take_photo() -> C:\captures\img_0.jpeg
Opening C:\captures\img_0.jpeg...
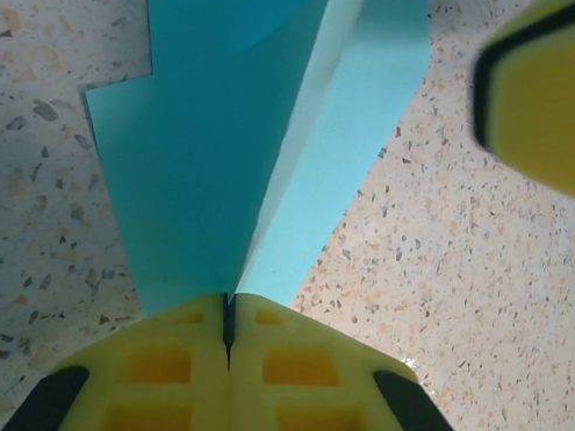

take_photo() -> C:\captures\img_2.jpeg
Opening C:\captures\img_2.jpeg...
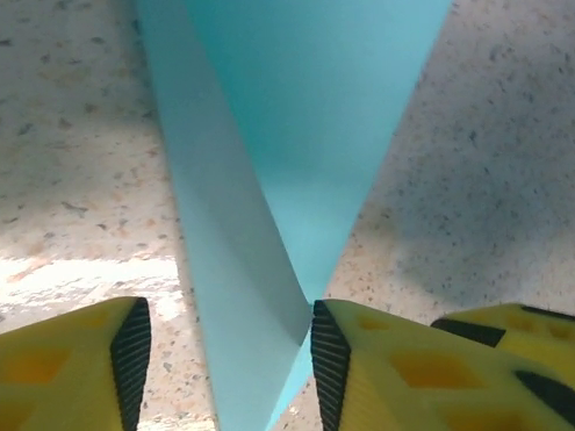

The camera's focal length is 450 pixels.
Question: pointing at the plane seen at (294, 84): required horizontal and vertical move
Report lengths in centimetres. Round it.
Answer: 2 cm right, 3 cm up.

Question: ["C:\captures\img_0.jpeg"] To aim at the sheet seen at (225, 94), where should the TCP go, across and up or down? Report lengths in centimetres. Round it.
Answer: 0 cm left, 4 cm up.

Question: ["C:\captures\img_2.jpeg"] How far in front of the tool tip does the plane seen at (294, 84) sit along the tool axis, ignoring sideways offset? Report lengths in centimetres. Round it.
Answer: 5 cm.

